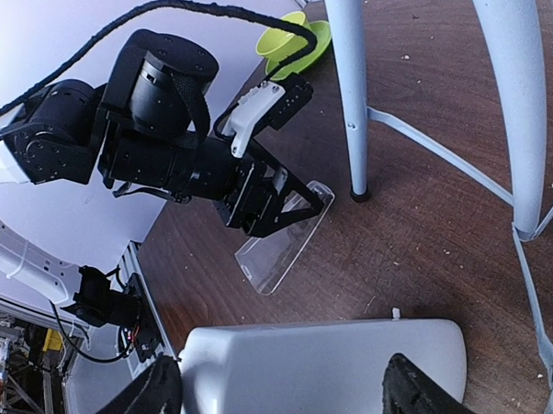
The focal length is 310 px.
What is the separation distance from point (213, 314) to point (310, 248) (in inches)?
6.55

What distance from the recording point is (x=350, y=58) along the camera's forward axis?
11.8cm

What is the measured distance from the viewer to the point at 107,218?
2.052 feet

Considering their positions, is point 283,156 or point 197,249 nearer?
point 283,156

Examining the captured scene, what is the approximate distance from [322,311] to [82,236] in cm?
57.3

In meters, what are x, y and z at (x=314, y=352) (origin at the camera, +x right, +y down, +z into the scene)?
(0.013, 0.051, 0.100)

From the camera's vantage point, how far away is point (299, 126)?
1.440ft

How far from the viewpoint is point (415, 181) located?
0.932ft

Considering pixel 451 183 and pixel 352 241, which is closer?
pixel 451 183

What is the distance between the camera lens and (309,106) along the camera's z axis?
0.446 metres

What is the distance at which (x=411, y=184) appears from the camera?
0.940ft

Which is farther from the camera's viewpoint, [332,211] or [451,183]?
[332,211]

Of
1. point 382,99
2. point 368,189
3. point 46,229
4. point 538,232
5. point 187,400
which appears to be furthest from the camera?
point 46,229

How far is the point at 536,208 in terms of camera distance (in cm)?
13.6

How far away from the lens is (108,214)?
0.625 m

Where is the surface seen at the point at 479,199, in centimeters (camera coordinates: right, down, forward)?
(17.7, -0.6, 23.2)

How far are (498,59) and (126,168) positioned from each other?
0.788 feet

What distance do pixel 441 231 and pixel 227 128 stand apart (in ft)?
0.685

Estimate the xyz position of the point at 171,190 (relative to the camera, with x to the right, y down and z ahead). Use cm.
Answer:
(-8.9, -1.4, 25.4)

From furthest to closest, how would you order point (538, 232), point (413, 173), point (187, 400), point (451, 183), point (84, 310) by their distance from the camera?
1. point (84, 310)
2. point (413, 173)
3. point (451, 183)
4. point (538, 232)
5. point (187, 400)

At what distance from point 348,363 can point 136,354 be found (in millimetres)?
504

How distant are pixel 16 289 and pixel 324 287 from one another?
708mm

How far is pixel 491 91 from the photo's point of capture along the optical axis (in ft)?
0.842
